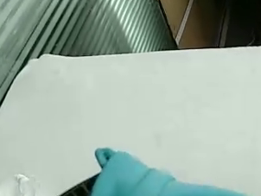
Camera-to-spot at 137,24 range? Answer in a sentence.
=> The distance between the lens and the spot at 137,24 is 131.6 cm.
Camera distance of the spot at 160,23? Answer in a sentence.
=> From the lens, the spot at 160,23 is about 150.8 cm away.
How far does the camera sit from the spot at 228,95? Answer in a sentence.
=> The spot at 228,95 appears at a camera distance of 52.4 cm.
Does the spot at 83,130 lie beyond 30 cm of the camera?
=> Yes
